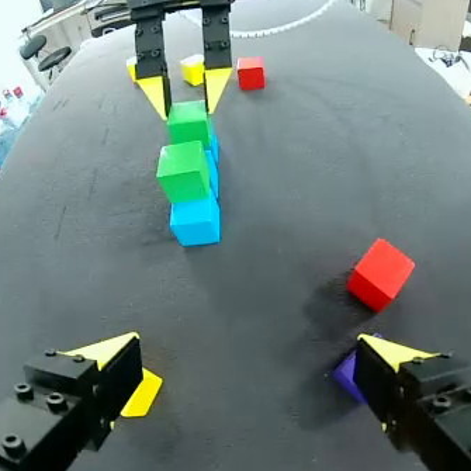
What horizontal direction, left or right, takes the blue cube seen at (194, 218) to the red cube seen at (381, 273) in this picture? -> right
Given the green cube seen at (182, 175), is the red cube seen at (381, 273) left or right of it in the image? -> right
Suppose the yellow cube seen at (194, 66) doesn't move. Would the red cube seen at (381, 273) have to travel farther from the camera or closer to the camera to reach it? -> farther
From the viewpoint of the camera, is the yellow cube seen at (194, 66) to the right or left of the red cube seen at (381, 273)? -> left
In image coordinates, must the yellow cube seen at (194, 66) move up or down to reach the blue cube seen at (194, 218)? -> down
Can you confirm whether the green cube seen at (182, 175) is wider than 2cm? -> yes
